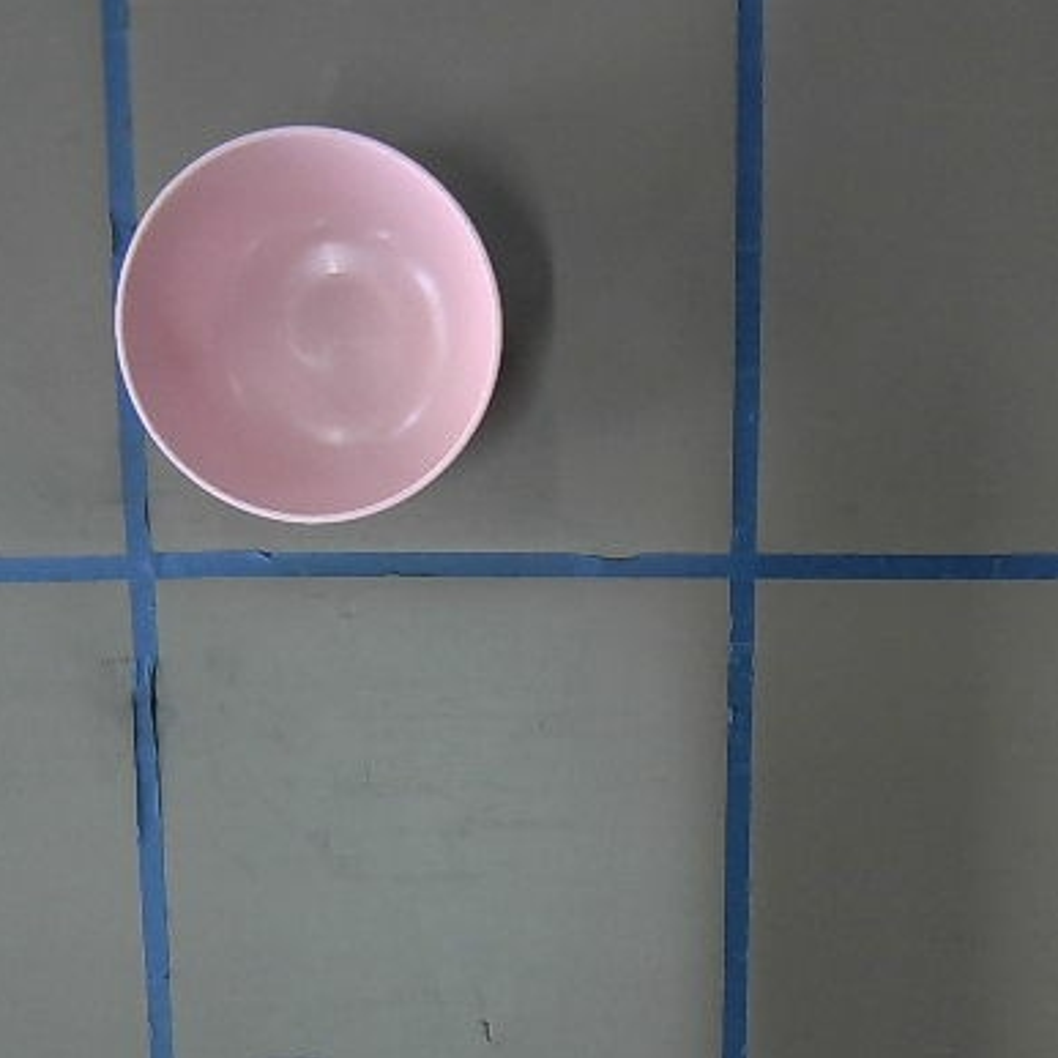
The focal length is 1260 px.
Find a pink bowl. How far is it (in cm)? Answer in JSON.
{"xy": [310, 321], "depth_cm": 48.1}
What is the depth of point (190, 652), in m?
0.509
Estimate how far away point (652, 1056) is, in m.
0.523
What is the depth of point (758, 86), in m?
0.472
